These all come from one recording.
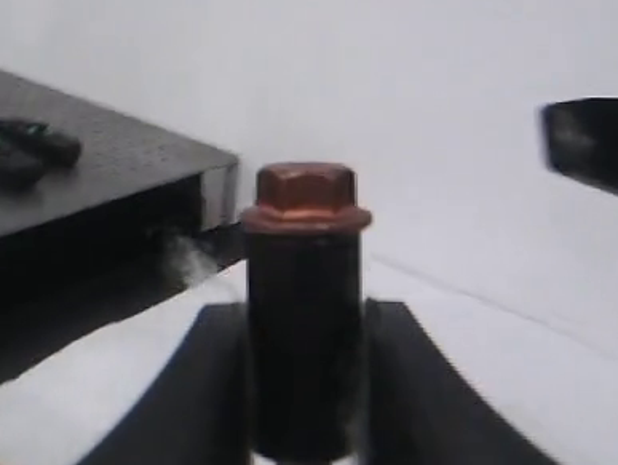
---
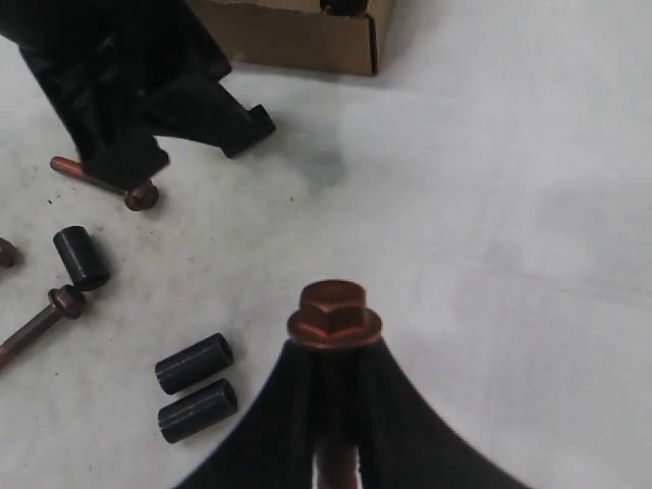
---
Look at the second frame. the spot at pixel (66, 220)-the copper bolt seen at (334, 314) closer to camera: the copper bolt seen at (334, 314)
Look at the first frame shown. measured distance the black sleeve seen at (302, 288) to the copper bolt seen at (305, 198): 1.2 centimeters
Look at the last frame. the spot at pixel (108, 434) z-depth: 25.4 centimeters
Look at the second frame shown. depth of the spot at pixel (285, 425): 8.1 centimeters
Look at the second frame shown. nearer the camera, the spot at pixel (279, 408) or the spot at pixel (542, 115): the spot at pixel (279, 408)
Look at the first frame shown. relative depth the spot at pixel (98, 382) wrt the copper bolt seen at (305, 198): 36.4 centimeters
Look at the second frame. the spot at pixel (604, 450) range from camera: 22.7 centimeters
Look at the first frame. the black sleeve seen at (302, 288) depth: 10.6 centimeters
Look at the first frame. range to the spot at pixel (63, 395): 45.6 centimeters
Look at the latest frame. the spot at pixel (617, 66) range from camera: 29.3 centimeters
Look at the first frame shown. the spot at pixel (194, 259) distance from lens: 61.8 centimeters
